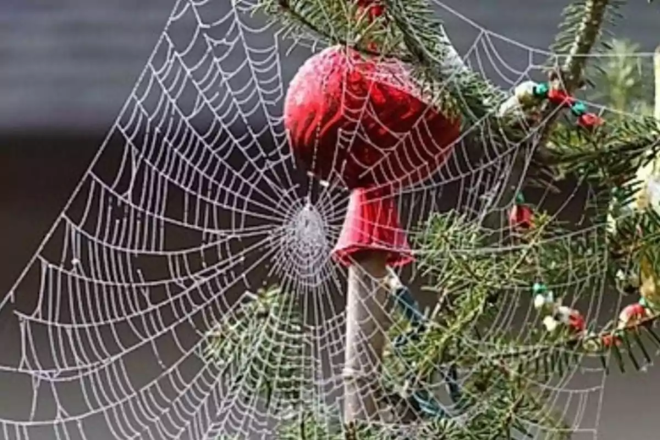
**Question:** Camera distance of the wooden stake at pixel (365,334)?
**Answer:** 111.4 centimetres

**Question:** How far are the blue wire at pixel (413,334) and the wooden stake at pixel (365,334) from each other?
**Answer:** 2.8 centimetres

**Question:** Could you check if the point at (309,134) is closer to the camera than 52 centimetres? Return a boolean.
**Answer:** false

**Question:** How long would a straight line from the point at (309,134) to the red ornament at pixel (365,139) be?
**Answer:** 3.2 centimetres

